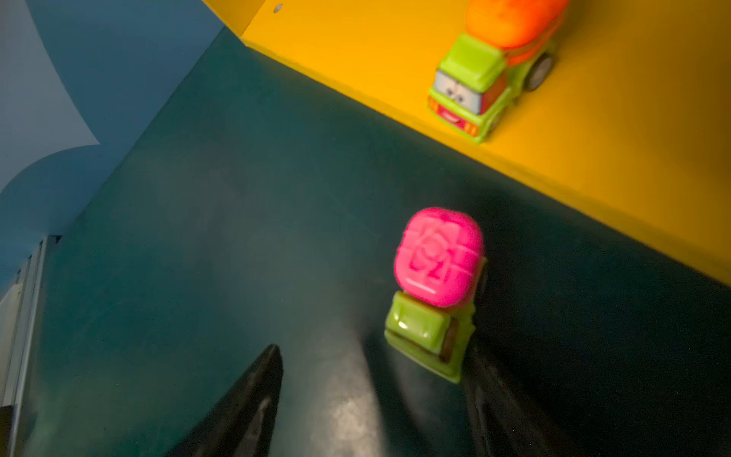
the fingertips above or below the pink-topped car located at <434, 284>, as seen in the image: Below
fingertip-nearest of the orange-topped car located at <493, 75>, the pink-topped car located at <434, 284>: The pink-topped car
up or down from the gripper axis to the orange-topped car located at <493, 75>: Up
